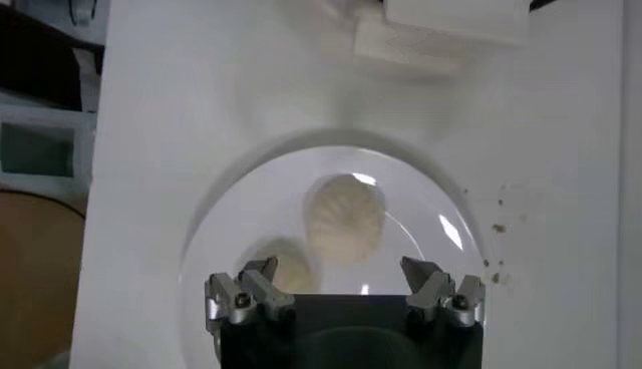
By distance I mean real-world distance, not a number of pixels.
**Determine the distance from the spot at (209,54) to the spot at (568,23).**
around 423 mm

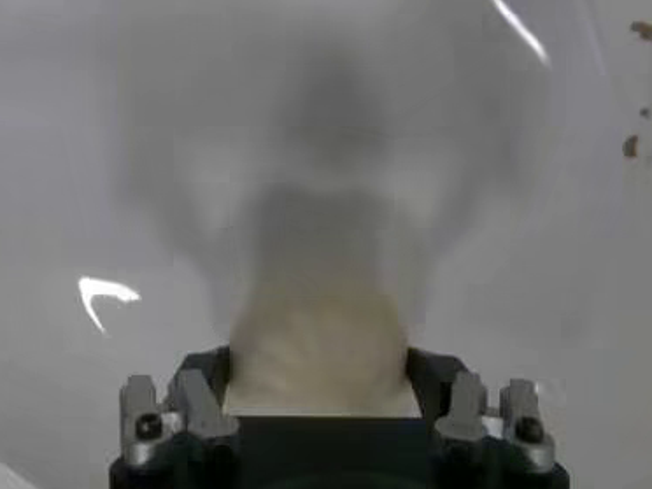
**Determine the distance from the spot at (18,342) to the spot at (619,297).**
around 289 mm

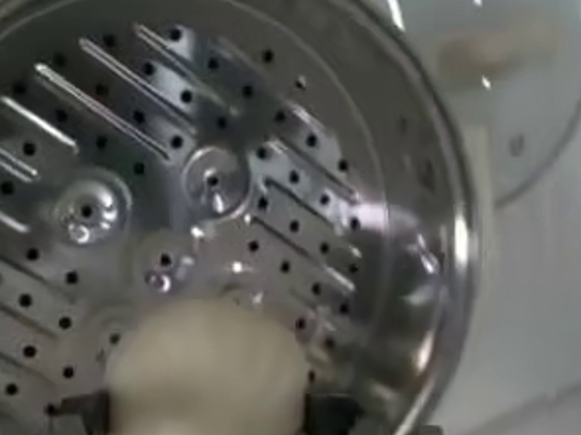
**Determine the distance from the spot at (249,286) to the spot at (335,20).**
around 149 mm

